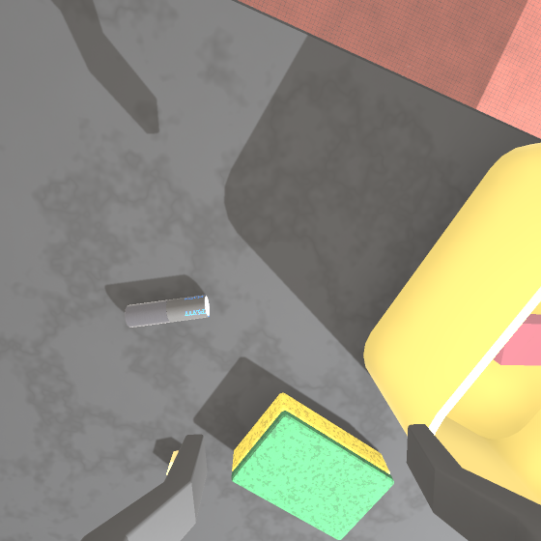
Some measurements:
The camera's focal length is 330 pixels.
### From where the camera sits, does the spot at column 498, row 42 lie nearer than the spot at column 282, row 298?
no

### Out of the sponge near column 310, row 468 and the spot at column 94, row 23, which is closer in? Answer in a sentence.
Of the spot at column 94, row 23 and the sponge near column 310, row 468, the one nearer the lens is the spot at column 94, row 23.

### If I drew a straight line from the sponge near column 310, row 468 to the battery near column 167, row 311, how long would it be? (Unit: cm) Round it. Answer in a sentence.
The vector from the sponge near column 310, row 468 to the battery near column 167, row 311 has a length of 14 cm.

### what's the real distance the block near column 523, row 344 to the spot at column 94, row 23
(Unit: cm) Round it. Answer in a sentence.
In the real scene, the block near column 523, row 344 and the spot at column 94, row 23 are separated by 31 cm, point to point.

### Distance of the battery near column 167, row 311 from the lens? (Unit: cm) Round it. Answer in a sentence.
The battery near column 167, row 311 sits 21 cm from the camera.

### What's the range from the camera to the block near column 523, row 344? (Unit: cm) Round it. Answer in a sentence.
The block near column 523, row 344 appears at a camera distance of 21 cm.

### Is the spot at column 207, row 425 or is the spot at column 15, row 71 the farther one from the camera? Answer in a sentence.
Looking at the spot at column 207, row 425 and the spot at column 15, row 71, the one further back is the spot at column 207, row 425.

